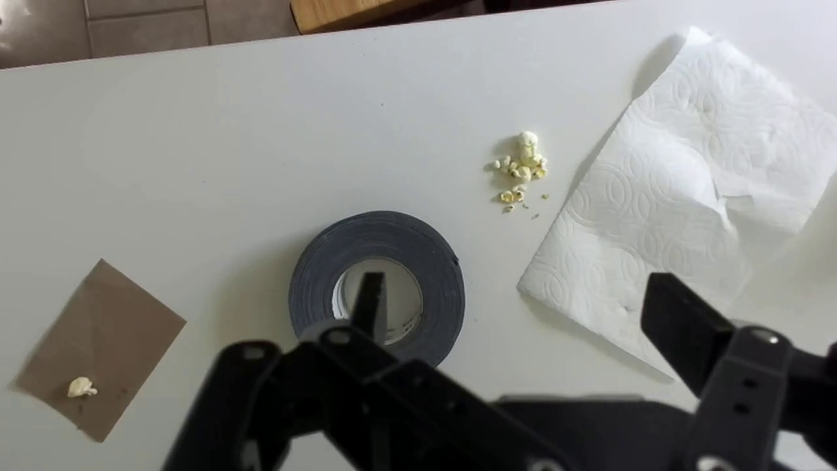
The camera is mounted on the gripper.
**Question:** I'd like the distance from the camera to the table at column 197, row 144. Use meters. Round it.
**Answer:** The table at column 197, row 144 sits about 0.46 meters away.

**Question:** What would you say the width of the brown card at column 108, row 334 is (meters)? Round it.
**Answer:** 0.11 meters wide.

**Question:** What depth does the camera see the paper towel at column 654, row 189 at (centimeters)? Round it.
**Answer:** 42 centimeters, roughly.

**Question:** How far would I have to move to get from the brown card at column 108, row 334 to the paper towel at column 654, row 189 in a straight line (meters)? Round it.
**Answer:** Close to 0.54 meters.

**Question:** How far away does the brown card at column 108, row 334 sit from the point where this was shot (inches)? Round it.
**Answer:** It's roughly 19 inches from the lens.

